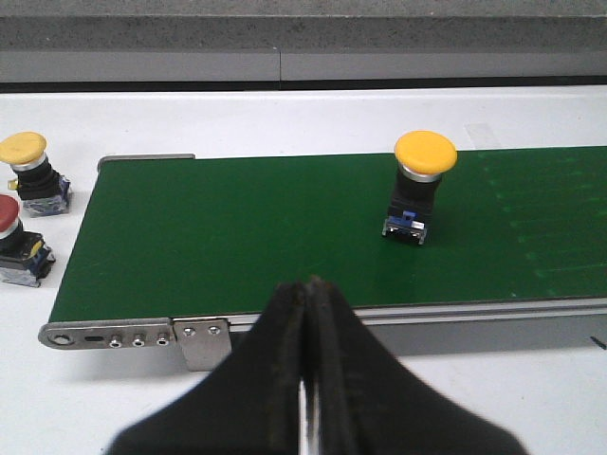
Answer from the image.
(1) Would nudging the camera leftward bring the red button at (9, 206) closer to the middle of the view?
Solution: Yes
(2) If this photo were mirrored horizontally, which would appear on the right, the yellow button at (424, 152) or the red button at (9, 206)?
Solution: The red button
